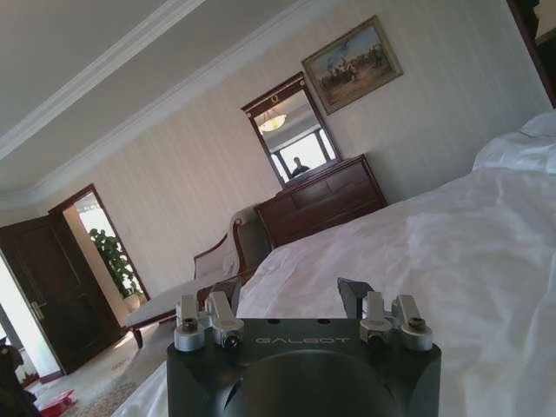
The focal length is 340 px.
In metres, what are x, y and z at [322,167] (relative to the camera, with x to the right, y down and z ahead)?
(0.508, -0.461, 3.551)

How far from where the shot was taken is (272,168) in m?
3.688

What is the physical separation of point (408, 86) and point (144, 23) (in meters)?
2.395

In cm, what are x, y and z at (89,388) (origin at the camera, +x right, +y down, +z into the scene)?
(-176.9, 169.9, 322.9)

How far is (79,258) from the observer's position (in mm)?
4810

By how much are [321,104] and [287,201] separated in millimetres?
1074

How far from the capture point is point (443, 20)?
9.965 ft

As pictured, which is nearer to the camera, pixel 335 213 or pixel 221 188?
pixel 335 213

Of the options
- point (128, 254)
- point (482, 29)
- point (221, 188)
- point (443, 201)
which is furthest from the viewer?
point (128, 254)

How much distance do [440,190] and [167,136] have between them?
3.397 m

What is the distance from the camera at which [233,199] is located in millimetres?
3950

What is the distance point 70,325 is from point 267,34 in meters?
4.316

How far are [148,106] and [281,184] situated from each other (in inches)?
71.22

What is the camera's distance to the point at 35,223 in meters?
4.537

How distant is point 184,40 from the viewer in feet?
9.891

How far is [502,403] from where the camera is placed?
0.324 m

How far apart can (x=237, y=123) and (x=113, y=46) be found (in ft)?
4.598

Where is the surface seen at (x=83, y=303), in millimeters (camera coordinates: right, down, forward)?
(-2614, 1269, 4648)

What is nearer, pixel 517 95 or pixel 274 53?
pixel 517 95

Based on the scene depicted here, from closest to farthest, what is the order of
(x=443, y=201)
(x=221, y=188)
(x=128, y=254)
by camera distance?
(x=443, y=201), (x=221, y=188), (x=128, y=254)

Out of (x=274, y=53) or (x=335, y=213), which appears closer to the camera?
(x=335, y=213)

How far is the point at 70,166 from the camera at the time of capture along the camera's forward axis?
449.9 cm

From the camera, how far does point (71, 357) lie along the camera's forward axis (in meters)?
4.291
